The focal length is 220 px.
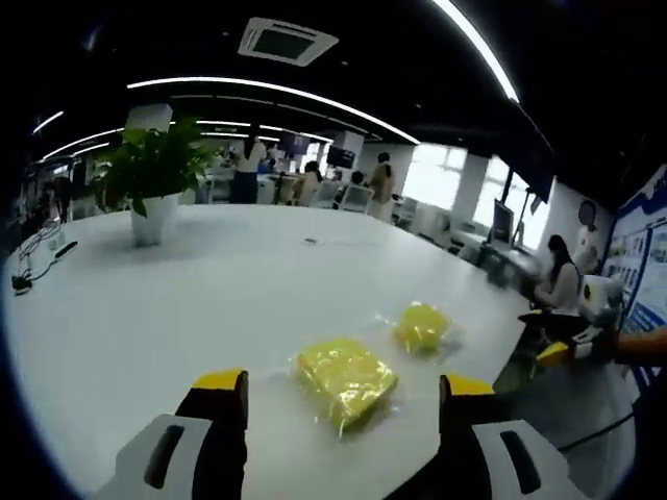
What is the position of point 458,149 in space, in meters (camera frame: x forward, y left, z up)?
(4.258, -2.773, 3.015)

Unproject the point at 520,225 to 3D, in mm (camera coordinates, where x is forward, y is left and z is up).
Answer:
(1532, -1632, 438)

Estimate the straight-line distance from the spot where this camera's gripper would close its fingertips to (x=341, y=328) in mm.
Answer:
201

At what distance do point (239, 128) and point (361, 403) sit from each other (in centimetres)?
682.5

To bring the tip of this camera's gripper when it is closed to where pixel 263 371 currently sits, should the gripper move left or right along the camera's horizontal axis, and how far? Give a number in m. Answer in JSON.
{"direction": "left", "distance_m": 0.088}

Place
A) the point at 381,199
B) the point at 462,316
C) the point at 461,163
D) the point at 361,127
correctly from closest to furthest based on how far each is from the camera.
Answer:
1. the point at 462,316
2. the point at 381,199
3. the point at 461,163
4. the point at 361,127

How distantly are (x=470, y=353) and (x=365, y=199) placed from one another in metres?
3.07

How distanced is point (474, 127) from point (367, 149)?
385.4cm

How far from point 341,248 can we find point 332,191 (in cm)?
211.4

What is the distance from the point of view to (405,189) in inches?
215.72

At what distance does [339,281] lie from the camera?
1.515 ft

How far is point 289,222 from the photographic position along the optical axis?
81.8 centimetres

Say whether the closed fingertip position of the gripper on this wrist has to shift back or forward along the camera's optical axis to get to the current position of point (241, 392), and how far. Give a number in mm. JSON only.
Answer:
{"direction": "back", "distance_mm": 44}

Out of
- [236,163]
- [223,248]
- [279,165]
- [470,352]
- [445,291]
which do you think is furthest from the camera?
[279,165]

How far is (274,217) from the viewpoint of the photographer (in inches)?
33.62

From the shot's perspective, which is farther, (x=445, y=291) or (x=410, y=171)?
(x=410, y=171)

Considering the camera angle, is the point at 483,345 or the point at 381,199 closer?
the point at 483,345

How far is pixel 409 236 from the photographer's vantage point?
1.08m

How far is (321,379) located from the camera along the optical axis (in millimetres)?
184

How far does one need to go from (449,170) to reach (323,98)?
3345 mm

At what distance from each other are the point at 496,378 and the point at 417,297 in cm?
25.4

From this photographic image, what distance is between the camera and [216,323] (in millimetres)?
261

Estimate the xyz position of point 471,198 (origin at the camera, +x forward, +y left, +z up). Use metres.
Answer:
(4.223, -2.891, 1.692)

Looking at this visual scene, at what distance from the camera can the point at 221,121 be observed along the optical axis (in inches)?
166.64

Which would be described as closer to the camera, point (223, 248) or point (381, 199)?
point (223, 248)

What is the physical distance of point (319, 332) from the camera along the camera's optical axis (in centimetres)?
30.4

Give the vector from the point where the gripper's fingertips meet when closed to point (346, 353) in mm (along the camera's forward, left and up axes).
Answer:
(95, -5, -34)
